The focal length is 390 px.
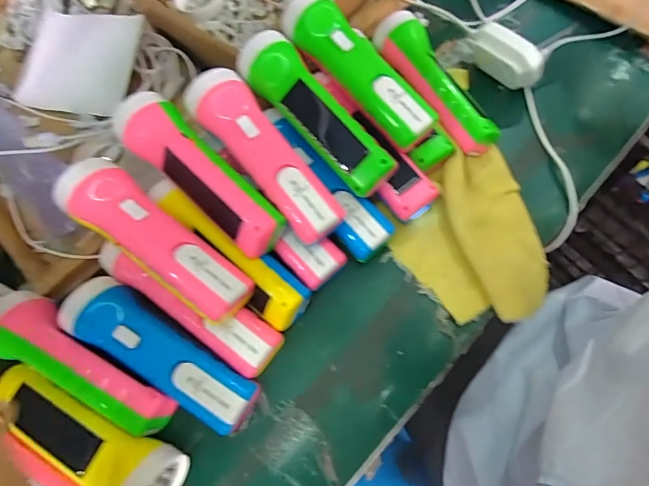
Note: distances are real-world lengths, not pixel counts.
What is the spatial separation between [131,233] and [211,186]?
0.069m

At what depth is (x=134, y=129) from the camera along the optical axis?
0.322 m

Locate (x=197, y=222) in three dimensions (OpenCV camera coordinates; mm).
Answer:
(-105, -18, 330)

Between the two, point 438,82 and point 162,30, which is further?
point 162,30

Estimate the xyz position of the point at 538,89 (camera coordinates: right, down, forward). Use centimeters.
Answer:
(22.8, -16.3, 39.8)

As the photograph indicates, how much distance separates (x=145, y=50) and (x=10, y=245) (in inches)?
9.84

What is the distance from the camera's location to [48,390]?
307 millimetres

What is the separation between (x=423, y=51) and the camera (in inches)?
15.03

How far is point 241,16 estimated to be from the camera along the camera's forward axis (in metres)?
0.458

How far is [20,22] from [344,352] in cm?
56.0

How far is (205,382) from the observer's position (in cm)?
30.0

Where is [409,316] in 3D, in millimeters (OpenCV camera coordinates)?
(74, 64, 332)

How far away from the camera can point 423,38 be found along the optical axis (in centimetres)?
38.2

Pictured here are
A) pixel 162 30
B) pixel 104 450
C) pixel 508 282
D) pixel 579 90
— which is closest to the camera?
pixel 104 450

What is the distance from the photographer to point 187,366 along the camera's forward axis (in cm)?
30.3

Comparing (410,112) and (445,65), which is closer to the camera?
(410,112)

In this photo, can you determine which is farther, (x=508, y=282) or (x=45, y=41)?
(x=45, y=41)

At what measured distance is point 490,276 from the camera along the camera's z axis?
0.329m

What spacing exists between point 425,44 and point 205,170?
253 mm

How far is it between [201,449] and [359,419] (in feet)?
0.417

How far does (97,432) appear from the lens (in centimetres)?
29.0

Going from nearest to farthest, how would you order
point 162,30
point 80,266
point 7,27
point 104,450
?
point 104,450
point 80,266
point 162,30
point 7,27

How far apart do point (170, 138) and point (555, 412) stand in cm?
34.6
